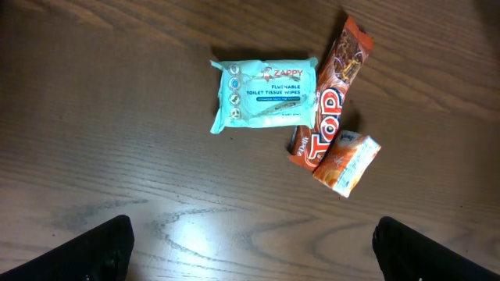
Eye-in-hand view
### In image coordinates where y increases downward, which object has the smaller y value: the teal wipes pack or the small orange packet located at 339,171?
the teal wipes pack

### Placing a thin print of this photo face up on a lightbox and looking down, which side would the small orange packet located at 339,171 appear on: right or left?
right

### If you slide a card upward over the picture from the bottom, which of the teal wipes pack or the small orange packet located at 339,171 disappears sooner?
the small orange packet

